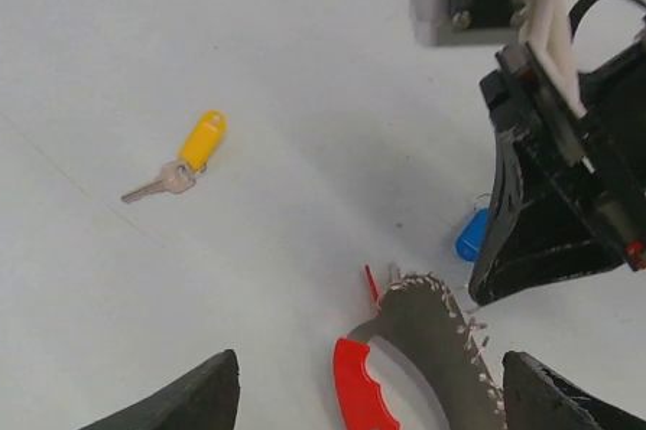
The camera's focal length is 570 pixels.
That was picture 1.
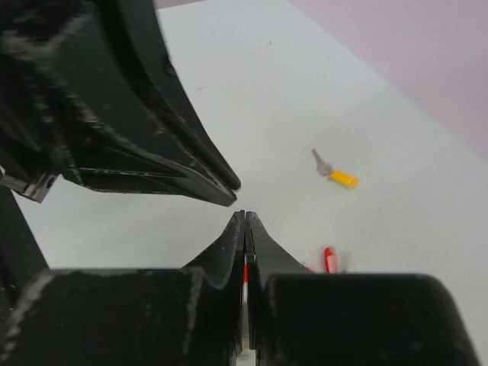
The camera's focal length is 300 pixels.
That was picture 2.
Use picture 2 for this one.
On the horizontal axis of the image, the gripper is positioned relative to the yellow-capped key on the left.
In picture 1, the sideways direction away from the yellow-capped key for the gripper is right.
